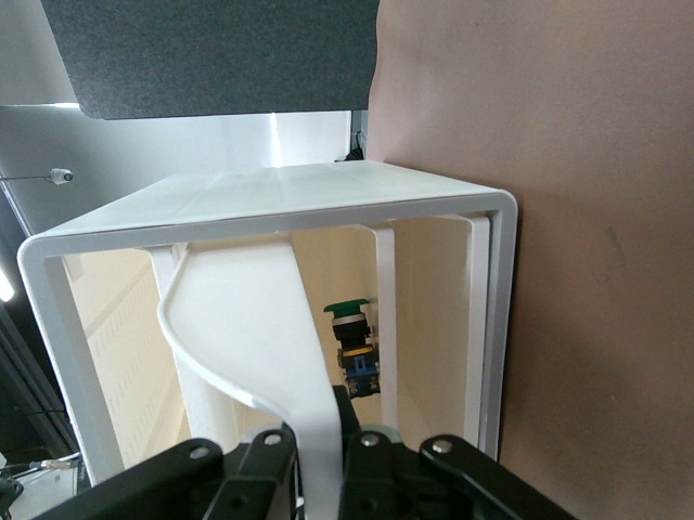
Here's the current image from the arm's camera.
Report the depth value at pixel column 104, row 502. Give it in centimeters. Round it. That's 9 centimeters.
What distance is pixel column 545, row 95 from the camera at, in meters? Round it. Close to 0.24 meters.
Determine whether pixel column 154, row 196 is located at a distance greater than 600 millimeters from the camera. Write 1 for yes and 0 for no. 0
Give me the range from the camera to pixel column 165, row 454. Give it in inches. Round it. About 4 inches.
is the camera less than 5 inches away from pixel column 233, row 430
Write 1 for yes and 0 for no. 0
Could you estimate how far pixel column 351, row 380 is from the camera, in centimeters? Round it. Depth: 34 centimeters.
